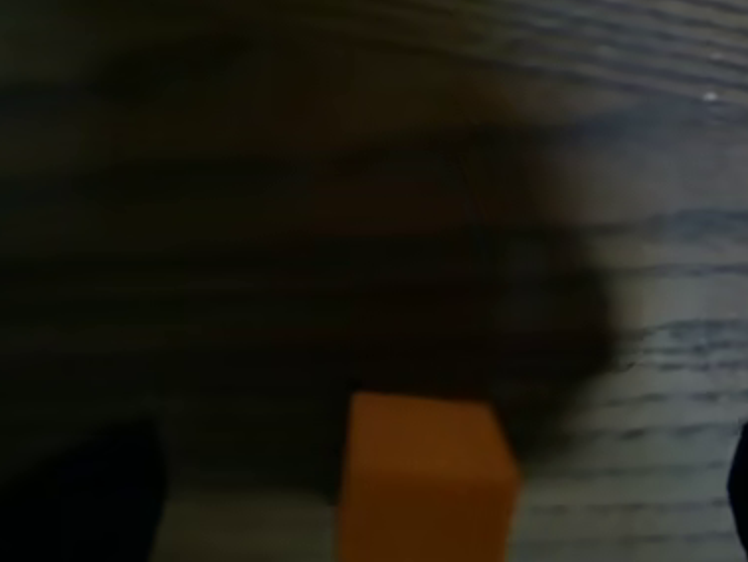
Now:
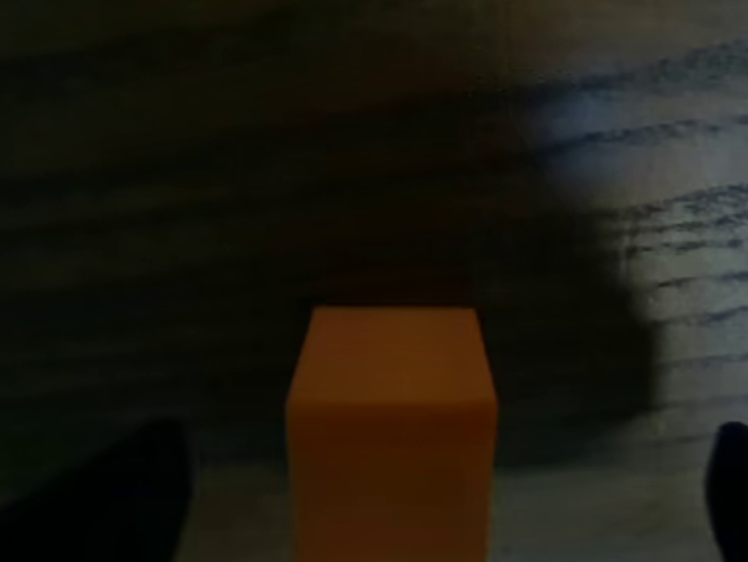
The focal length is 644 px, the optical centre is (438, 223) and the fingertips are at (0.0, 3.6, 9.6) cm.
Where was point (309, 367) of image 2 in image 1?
[361, 438]
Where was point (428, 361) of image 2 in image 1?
[459, 441]
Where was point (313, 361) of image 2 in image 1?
[363, 433]
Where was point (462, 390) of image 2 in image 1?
[488, 469]
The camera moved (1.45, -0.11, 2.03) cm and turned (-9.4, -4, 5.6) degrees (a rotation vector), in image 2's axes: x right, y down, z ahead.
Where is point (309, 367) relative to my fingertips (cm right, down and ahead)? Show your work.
Match in image 1: (361, 438)
Lens distortion: small
With the camera's turn undone = (361, 438) rotated by (9.4, 4, -5.6) degrees = (424, 329)
Disparity in x = 424 - 309 = 115 px
Pixels from centre = 424 - 438 = -14 px
Depth = (focal length * move right - pixels from centre * move ahead) / disparity = (644 * 1.45 - (-14) * 2.03) / 115 = (933.8 - (-28.42)) / 115 = 962.22 / 115 = 8.4 cm
Right of the camera = (x - centre x) * depth / focal length = (309 - 438) * 8.4 / 644 = -1.7 cm
Down from the camera = (y - centre y) * depth / focal length = (367 - 223) * 8.4 / 644 = 1.9 cm
Offset = (right, down, depth) - fingertips = (-1.7, 1.9, 8.4) - (0.0, 3.6, 9.6) = (-1.7, -1.7, -1.2) cm
Would closing now pinch that exact spot? no
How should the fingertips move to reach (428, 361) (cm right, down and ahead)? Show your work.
Match in image 1: (459, 441)
Lens distortion: small
With the camera's turn undone = (459, 441) rotated by (9.4, 4, -5.6) degrees = (518, 324)
Disparity in x = 518 - 428 = 90 px
Pixels from centre = 518 - 438 = 80 px
Depth = (focal length * move right - pixels from centre * move ahead) / disparity = (644 * 1.45 - 80 * 2.03) / 90 = (933.8 - 162.4) / 90 = 771.4 / 90 = 8.6 cm
Right of the camera = (x - centre x) * depth / focal length = (428 - 438) * 8.6 / 644 = -0.1 cm
Down from the camera = (y - centre y) * depth / focal length = (361 - 223) * 8.6 / 644 = 1.8 cm
Offset = (right, down, depth) - fingertips = (-0.1, 1.8, 8.6) - (0.0, 3.6, 9.6) = (-0.1, -1.8, -1.0) cm
Would closing now pinch that exact spot? no
